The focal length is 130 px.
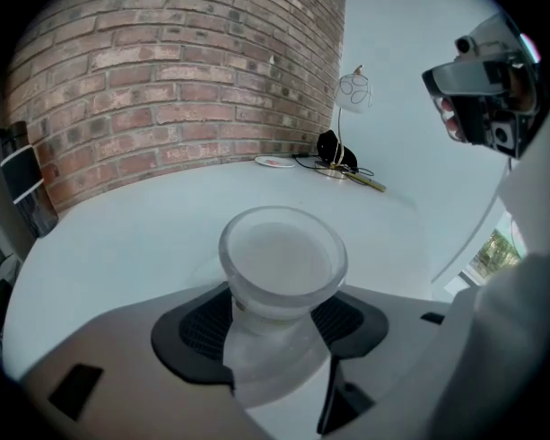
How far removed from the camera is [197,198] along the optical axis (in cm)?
24.8

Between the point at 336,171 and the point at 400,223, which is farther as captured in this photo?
the point at 336,171

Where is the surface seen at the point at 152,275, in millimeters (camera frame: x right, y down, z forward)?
(-136, 62, 113)

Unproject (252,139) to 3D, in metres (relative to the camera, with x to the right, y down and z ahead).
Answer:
(-0.085, -0.304, 0.464)

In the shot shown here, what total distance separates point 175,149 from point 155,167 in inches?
2.99

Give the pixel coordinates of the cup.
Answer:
(284,259)

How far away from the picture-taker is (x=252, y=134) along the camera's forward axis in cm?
45.1

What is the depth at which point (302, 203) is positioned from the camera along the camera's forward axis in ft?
0.919

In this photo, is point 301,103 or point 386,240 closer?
point 386,240

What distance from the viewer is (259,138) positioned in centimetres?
48.2

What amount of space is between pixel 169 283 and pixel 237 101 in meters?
0.507

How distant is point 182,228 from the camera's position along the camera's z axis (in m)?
0.178

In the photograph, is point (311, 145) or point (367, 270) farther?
point (311, 145)

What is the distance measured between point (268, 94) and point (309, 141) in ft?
1.201

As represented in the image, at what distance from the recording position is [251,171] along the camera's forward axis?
404 mm

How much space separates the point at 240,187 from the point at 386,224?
34.9 cm

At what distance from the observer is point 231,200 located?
25.6cm

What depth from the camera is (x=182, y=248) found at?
151 millimetres
